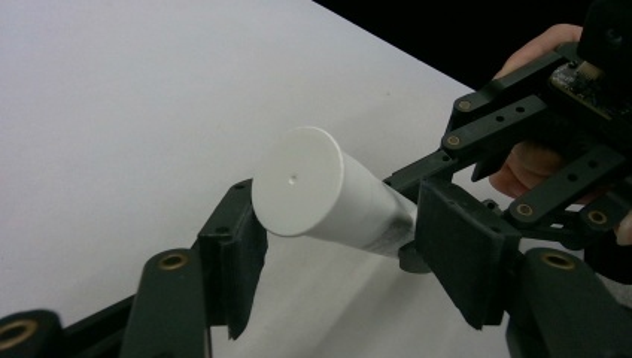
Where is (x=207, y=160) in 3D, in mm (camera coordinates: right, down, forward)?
(-73, -13, 219)

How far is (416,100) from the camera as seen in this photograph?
15.02 inches

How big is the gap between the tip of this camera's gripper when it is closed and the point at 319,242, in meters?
0.088

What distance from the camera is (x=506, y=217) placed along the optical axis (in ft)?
0.424

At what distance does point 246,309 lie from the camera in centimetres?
8.1

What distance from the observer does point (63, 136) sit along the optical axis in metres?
0.196

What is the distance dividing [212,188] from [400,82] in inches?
11.51

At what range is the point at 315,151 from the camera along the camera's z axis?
0.252 ft

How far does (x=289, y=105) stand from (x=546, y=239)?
0.749 ft

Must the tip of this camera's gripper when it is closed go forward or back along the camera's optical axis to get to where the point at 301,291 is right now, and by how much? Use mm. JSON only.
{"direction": "forward", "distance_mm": 55}

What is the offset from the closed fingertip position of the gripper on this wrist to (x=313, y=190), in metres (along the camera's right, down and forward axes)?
(-0.010, -0.005, -0.039)

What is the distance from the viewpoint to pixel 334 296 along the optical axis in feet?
0.566

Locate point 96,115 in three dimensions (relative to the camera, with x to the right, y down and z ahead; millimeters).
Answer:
(-148, -43, 217)

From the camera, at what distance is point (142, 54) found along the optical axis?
0.285 metres

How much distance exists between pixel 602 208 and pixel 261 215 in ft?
0.423

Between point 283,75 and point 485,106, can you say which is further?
point 283,75

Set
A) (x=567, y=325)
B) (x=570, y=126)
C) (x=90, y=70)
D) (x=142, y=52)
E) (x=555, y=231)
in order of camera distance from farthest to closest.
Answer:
(x=142, y=52) > (x=90, y=70) > (x=570, y=126) > (x=555, y=231) > (x=567, y=325)

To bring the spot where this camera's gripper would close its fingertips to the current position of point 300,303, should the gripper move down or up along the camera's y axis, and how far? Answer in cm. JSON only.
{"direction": "down", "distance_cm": 5.5}

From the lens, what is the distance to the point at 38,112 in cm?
20.4

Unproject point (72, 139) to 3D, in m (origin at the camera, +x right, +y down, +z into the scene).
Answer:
(-0.149, -0.025, 0.197)

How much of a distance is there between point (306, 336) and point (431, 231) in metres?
0.093

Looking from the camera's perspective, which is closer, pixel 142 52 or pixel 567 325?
pixel 567 325

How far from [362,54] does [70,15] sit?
0.320 metres

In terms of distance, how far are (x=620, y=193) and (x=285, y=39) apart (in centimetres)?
35.8

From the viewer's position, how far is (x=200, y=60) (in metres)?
0.306

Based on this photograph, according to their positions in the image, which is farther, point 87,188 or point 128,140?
point 128,140

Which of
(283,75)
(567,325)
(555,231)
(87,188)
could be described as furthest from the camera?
(283,75)
